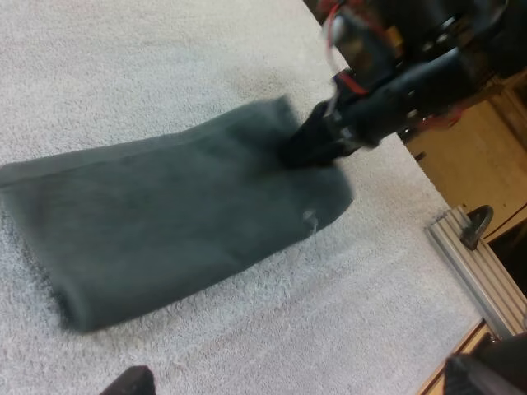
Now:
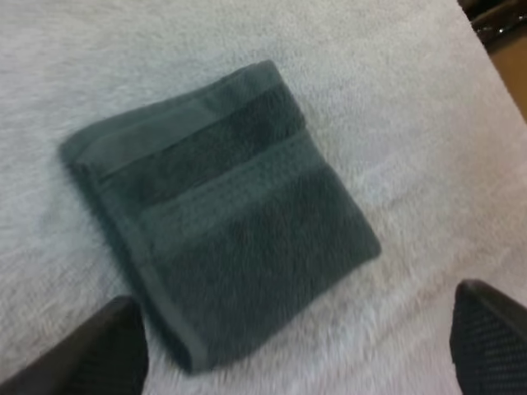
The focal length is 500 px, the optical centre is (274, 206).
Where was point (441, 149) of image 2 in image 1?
hidden
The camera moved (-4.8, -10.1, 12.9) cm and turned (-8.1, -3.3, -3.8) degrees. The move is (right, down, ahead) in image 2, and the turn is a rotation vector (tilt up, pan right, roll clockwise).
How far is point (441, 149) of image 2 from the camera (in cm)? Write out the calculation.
Match in image 1: hidden, so can't triangulate
Estimated depth: about 42.8 cm
